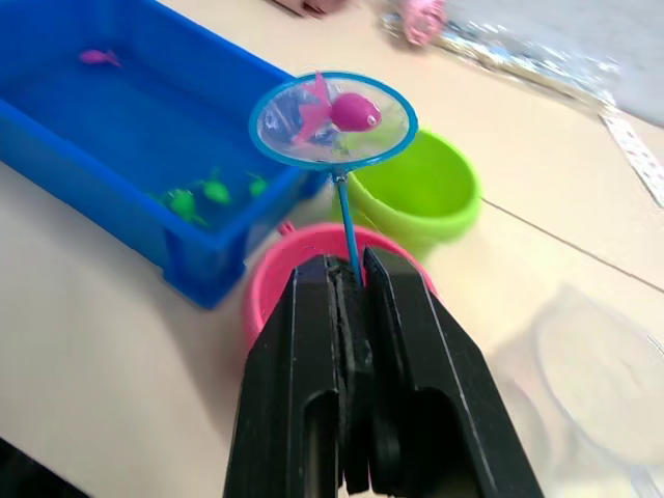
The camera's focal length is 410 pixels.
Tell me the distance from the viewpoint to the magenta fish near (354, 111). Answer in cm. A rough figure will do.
approximately 19 centimetres
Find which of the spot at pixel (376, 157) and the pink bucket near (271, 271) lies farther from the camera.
the pink bucket near (271, 271)
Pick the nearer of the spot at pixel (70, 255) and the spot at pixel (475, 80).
the spot at pixel (70, 255)
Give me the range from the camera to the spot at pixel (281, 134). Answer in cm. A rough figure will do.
approximately 19 centimetres
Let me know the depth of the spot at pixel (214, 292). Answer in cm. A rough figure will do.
approximately 29 centimetres
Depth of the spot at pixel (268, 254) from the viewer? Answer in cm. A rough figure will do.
approximately 24 centimetres
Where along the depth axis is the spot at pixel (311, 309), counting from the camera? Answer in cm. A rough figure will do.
approximately 7 centimetres
